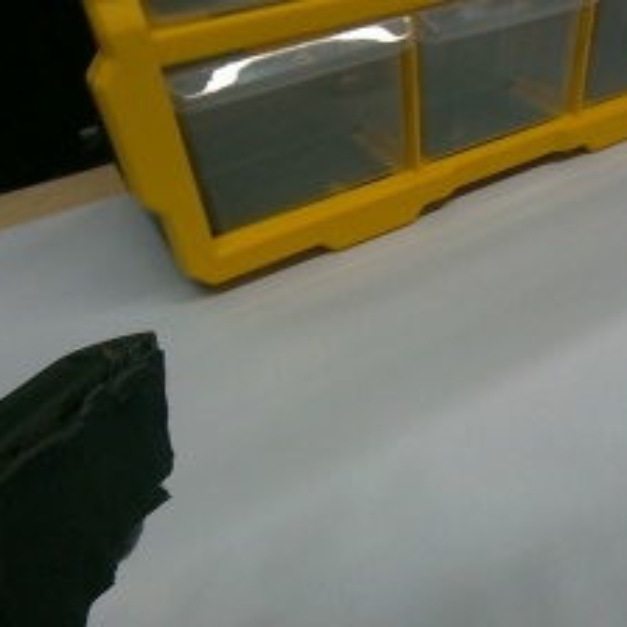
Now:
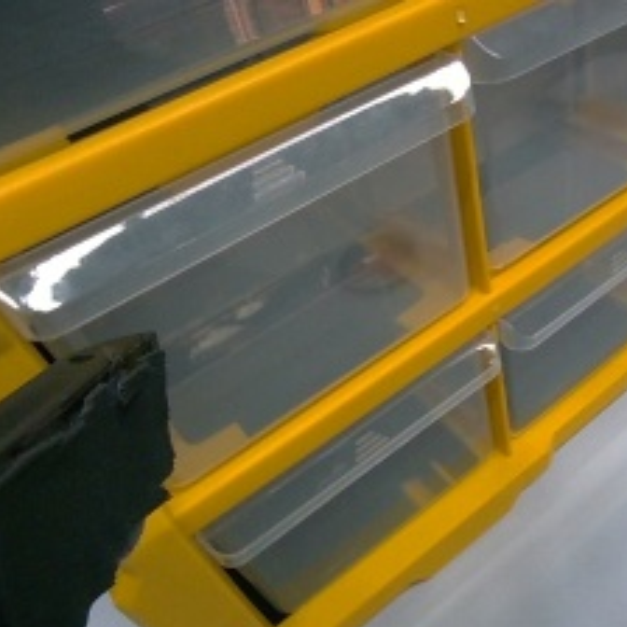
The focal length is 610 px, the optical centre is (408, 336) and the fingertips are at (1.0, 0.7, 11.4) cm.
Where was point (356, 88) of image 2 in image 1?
out of view
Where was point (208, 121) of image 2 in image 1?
out of view
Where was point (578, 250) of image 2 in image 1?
out of view
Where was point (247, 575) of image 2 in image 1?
[195, 138]
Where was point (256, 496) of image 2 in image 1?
[213, 60]
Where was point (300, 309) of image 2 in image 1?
out of view
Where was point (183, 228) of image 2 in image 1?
out of view
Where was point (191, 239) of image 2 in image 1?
out of view
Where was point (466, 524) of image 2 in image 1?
[372, 210]
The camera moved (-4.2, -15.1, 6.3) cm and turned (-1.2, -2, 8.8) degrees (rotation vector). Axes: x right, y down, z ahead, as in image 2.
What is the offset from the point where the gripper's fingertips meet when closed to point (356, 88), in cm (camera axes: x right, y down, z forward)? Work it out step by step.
Match in image 1: out of view, so can't triangulate
Depth by eye ~ 14.1 cm
Right of the camera = (x - centre x) * depth / focal length = (356 - 408) * 14.1 / 610 = -1.2 cm
Down from the camera = (y - centre y) * depth / focal length = (88 - 336) * 14.1 / 610 = -5.7 cm
From the fingertips = (right, down, depth) - fingertips = (-1.2, -5.7, 14.1) - (1.0, 0.7, 11.4) = (-2.2, -6.4, 2.7) cm
Between the fingers? no
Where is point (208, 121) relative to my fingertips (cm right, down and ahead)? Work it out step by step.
Match in image 1: out of view, so can't triangulate
Depth by eye ~ 12.3 cm
Right of the camera = (x - centre x) * depth / focal length = (208 - 408) * 12.3 / 610 = -4.0 cm
Down from the camera = (y - centre y) * depth / focal length = (121 - 336) * 12.3 / 610 = -4.3 cm
From the fingertips = (right, down, depth) - fingertips = (-4.0, -4.3, 12.3) - (1.0, 0.7, 11.4) = (-5.0, -5.0, 0.9) cm
Between the fingers? no
